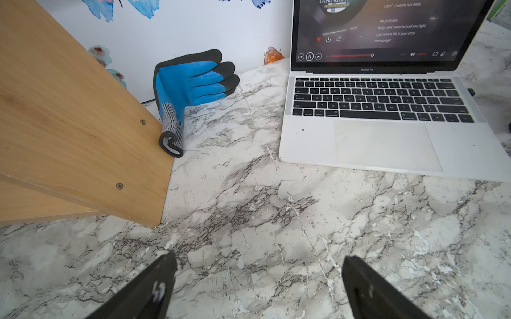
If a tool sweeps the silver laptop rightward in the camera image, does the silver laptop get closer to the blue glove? no
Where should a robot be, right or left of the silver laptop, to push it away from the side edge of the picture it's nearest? right
